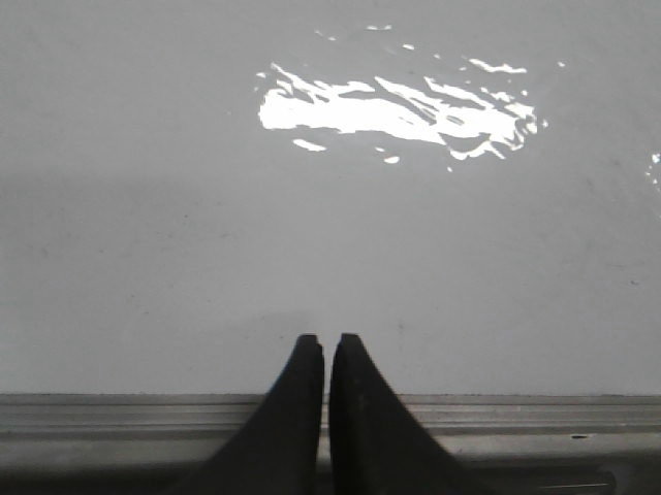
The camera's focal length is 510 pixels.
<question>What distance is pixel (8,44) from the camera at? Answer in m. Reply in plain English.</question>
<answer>0.151 m, roughly.</answer>
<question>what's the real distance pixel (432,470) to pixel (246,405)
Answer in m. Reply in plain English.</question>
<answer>My estimate is 0.087 m.</answer>
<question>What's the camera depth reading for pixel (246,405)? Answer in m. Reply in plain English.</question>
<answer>That's 0.143 m.</answer>
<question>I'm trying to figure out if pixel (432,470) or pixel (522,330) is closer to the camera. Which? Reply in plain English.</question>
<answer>It looks like pixel (432,470) is nearer.</answer>
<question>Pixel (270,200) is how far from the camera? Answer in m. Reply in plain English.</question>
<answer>0.165 m, roughly.</answer>
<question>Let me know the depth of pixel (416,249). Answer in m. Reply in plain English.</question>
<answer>Its depth is about 0.170 m.</answer>
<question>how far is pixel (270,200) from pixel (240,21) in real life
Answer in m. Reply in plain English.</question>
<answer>~0.060 m</answer>
